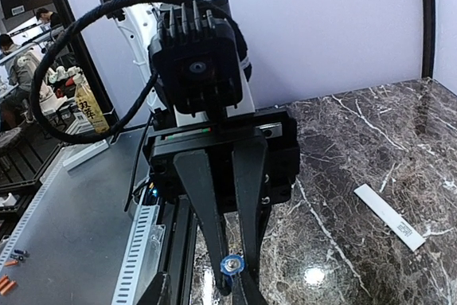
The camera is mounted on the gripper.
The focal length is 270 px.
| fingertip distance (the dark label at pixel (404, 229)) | 37.6 centimetres |
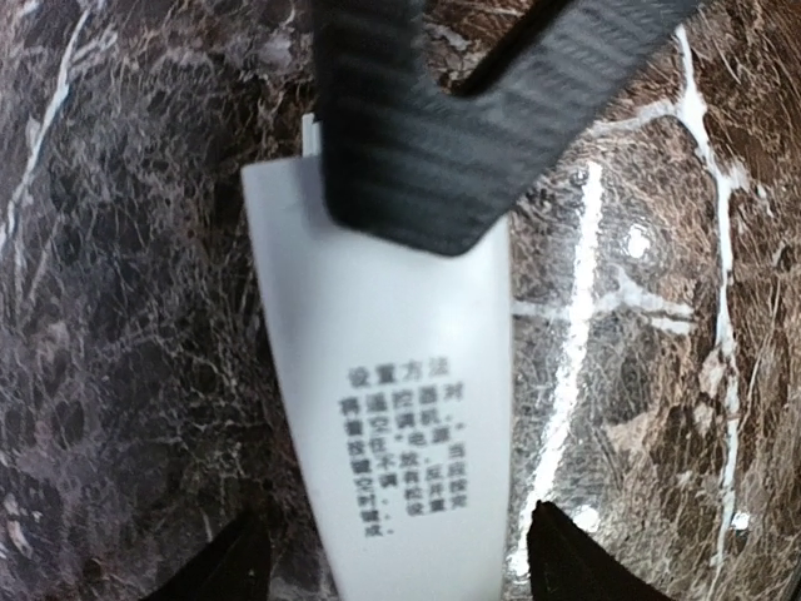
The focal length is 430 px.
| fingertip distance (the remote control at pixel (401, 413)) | 5.9 centimetres |
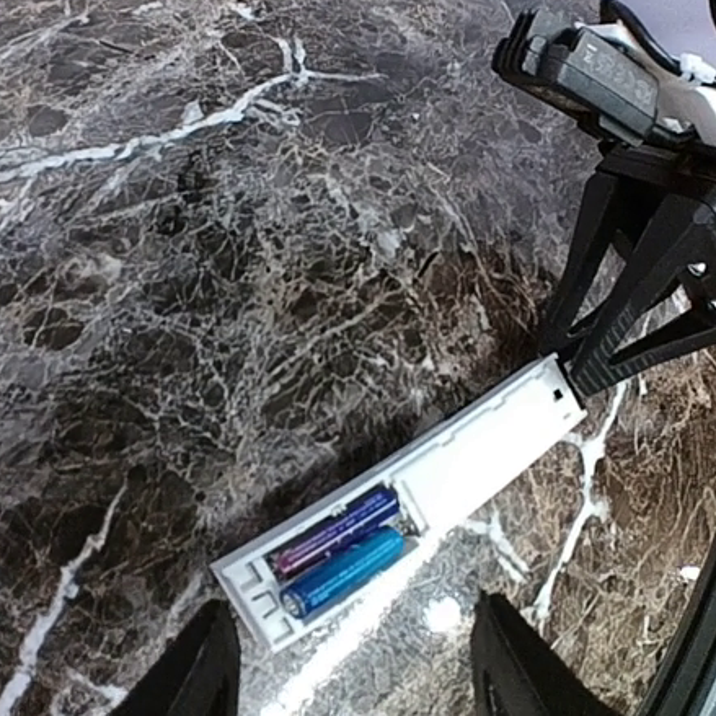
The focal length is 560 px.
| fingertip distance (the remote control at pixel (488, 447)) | 10.4 centimetres |
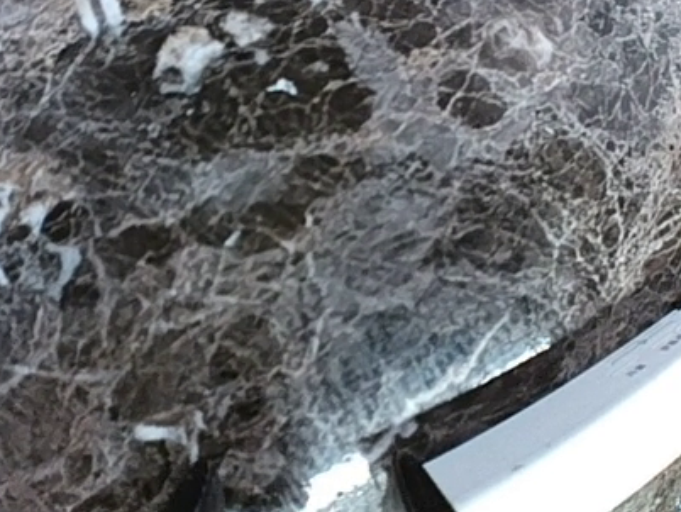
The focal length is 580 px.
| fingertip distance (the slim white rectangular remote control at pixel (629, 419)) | 8.0 centimetres |
